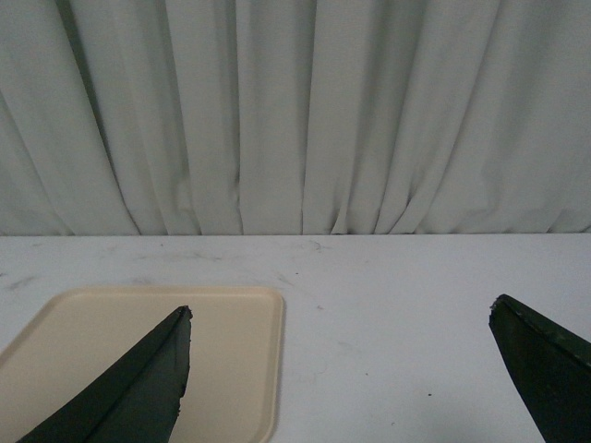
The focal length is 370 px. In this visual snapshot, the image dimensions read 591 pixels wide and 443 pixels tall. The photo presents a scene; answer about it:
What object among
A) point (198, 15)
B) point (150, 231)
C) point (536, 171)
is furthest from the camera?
point (150, 231)

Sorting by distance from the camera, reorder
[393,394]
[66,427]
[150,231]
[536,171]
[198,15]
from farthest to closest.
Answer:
[150,231] → [536,171] → [198,15] → [393,394] → [66,427]

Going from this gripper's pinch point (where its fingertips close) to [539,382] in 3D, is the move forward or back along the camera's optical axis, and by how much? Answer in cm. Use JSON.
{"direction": "back", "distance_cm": 1.9}

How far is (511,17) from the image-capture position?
426mm

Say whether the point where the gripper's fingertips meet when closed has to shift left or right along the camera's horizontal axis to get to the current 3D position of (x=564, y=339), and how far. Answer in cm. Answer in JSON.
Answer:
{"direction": "right", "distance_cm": 4.9}

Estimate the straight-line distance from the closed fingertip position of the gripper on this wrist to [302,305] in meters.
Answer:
0.389

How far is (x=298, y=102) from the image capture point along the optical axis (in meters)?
0.490

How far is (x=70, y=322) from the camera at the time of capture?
1.478 ft

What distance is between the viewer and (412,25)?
0.446 m

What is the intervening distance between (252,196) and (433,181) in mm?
274

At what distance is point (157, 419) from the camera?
0.261ft

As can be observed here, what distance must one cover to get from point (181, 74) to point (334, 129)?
20.7 centimetres

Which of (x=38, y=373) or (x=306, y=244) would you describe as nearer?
(x=38, y=373)

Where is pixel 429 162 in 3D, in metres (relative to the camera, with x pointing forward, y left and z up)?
(0.529, -0.193, 0.091)

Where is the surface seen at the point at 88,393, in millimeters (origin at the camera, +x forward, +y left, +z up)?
(68, 39, -31)

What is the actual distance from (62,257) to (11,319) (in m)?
0.135

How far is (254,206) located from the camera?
1.929 feet

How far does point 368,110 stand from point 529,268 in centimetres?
33.8

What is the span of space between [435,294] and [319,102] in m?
0.300

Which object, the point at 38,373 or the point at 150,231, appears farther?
the point at 150,231

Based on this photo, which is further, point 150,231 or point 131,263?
point 150,231

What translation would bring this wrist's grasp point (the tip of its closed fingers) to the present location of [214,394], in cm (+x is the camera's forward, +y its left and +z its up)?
(26.3, 8.9, -14.5)

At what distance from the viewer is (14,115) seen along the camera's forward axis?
1.583ft

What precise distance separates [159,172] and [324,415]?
1.290 ft

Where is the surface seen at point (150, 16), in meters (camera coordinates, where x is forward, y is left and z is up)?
(0.426, 0.169, 0.246)

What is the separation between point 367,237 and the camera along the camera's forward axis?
2.054 feet

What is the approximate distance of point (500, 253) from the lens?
582 millimetres
